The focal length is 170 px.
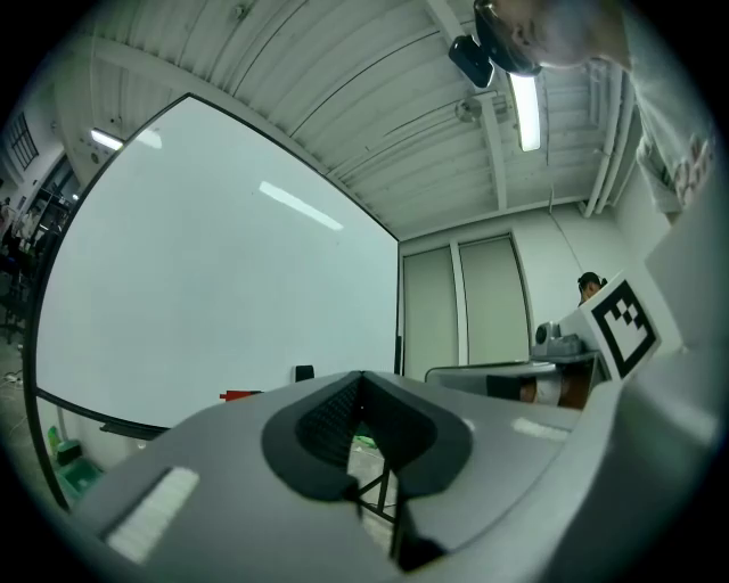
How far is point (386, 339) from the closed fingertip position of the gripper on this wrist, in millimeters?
603

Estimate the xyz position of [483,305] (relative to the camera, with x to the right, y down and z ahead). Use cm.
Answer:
(127.3, 16.8, 162.2)

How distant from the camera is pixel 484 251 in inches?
70.09

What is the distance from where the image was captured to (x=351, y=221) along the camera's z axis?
628 mm

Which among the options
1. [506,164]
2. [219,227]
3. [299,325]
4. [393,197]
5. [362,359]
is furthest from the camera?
[393,197]

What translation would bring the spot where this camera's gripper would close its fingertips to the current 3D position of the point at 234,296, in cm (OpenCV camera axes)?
(-28.4, -3.9, 20.4)

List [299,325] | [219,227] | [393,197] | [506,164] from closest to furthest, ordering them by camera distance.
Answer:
[219,227], [299,325], [506,164], [393,197]

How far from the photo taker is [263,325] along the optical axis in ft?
1.162

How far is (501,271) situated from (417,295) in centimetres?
103.0

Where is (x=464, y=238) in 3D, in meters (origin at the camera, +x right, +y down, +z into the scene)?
(1.222, -0.633, 1.889)

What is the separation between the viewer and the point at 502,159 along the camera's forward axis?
978mm

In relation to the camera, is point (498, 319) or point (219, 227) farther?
point (498, 319)

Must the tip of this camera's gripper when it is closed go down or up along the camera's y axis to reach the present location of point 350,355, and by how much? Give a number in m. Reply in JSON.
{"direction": "down", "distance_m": 0.158}

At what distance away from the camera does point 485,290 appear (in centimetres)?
165.2

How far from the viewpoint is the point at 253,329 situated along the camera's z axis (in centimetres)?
33.5

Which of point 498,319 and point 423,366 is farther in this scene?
point 423,366

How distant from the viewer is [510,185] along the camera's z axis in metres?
1.317

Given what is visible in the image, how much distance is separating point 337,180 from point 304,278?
167.1cm

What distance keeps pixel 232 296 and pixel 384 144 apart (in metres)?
1.670

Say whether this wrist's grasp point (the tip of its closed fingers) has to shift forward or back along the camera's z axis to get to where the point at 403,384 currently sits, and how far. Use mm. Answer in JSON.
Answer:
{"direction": "back", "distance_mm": 28}

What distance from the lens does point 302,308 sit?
0.436 metres

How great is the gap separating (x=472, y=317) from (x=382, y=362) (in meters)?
1.482

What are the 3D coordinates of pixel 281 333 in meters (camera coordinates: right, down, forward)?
(-0.198, 0.103, 0.383)

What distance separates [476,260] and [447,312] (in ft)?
2.377

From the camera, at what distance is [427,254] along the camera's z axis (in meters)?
2.208

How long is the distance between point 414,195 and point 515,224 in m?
1.231

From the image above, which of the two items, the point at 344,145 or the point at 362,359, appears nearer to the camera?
the point at 362,359
